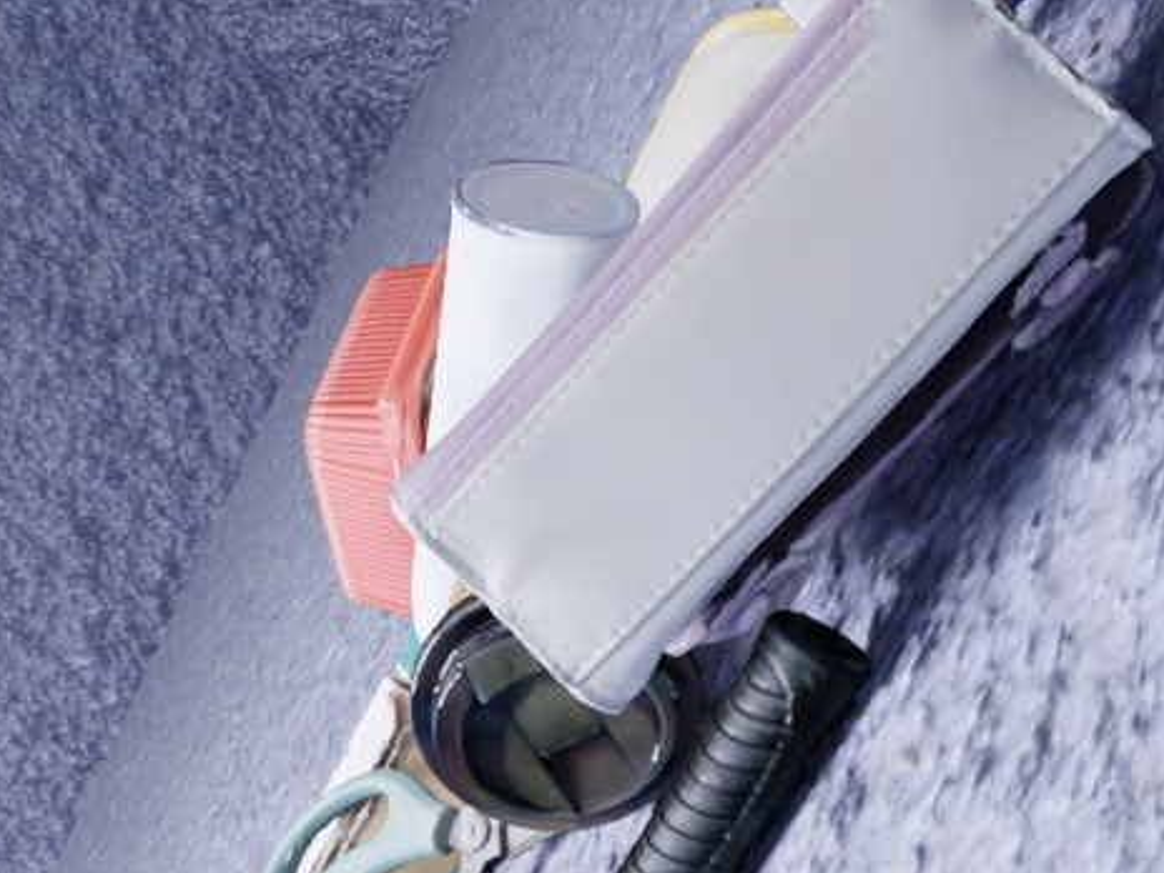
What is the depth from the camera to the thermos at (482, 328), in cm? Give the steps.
Opposite edges: (623, 186), (416, 639)
Actual span parallel to the image plane ≈ 18.6 cm
Apparent span = √((623 - 416)² + (639 - 186)²) = 498 px
Focal length ≈ 2300 px
Depth = focal length · actual span / apparent span = 2300 · 18.6 / 498 = 85.9 cm
